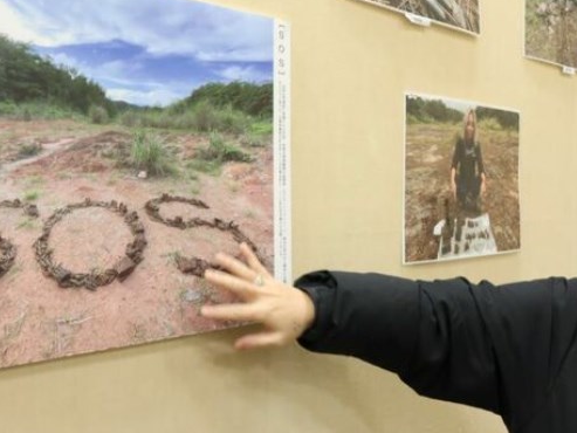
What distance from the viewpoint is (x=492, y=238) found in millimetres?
1247

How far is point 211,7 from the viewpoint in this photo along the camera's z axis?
2.68 ft

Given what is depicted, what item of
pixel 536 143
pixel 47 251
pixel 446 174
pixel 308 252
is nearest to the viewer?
pixel 47 251

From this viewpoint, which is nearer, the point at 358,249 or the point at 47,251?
the point at 47,251

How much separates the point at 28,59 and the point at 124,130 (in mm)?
119

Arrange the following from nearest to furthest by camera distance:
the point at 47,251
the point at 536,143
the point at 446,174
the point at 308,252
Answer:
the point at 47,251 < the point at 308,252 < the point at 446,174 < the point at 536,143

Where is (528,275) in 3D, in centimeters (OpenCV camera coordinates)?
(48, 12, 135)

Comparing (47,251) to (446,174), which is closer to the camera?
(47,251)

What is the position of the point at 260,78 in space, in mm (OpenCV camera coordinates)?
(-34, -174, 867)

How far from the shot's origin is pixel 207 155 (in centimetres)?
83

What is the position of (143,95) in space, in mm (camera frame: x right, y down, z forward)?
(-159, -134, 771)

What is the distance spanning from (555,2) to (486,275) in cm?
59

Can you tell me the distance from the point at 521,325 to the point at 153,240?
0.52 meters

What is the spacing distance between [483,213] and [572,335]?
0.32 m

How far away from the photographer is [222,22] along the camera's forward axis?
2.72 ft

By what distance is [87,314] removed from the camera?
74cm

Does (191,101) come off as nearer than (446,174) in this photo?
Yes

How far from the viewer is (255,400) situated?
90 centimetres

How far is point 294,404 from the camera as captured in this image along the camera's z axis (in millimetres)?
952

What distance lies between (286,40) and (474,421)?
805 millimetres

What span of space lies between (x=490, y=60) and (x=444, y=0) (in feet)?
0.58

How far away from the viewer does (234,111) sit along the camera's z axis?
0.85 meters

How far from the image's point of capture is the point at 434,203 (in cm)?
113
